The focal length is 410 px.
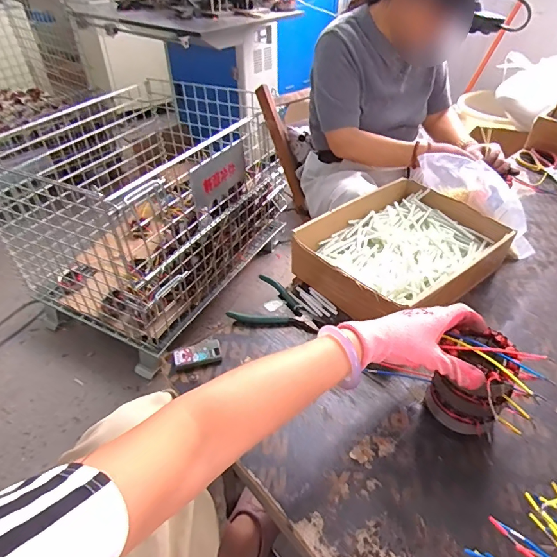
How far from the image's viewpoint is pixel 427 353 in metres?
0.437

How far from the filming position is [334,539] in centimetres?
42.3

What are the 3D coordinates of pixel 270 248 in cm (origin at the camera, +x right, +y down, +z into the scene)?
(-3.3, -12.3, 167.7)

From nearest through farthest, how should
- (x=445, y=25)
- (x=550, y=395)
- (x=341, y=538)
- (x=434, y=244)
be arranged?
(x=341, y=538) → (x=550, y=395) → (x=434, y=244) → (x=445, y=25)

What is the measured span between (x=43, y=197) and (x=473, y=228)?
119.5cm

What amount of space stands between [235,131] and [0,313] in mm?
1117

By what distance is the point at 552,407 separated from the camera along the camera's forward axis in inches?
21.46

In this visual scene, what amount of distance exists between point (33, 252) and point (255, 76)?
3.976ft

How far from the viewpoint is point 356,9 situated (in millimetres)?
953

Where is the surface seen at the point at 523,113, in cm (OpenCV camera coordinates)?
(80.5, -54.1, 134.0)

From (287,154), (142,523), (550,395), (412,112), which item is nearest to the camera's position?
(142,523)

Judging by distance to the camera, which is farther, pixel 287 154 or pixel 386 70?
pixel 287 154

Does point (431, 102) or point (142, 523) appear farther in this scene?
point (431, 102)

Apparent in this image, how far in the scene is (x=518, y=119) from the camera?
4.479ft

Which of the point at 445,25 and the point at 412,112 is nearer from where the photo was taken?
the point at 445,25

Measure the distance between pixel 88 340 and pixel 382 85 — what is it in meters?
1.168

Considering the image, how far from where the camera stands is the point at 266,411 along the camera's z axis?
1.194 ft

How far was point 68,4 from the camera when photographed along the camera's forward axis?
172.4 centimetres

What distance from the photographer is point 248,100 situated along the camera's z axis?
1664mm

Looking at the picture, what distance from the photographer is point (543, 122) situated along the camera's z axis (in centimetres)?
106.1

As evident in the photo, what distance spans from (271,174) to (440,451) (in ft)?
3.637

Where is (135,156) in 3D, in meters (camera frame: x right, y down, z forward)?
(-0.584, -0.497, 1.667)

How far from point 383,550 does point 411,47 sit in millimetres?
1025
